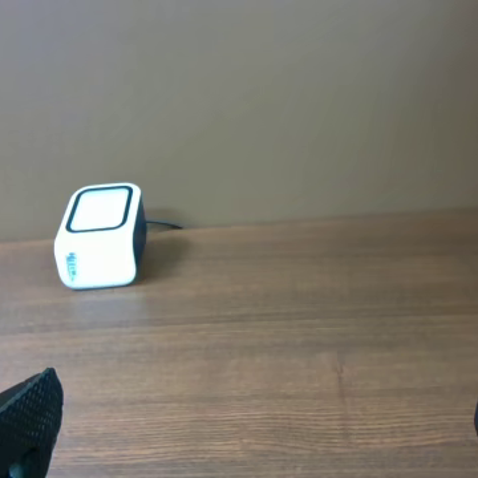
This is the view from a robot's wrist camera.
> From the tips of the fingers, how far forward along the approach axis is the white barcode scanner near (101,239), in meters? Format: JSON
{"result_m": 0.372}
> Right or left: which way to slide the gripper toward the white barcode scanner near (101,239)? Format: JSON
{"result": "left"}
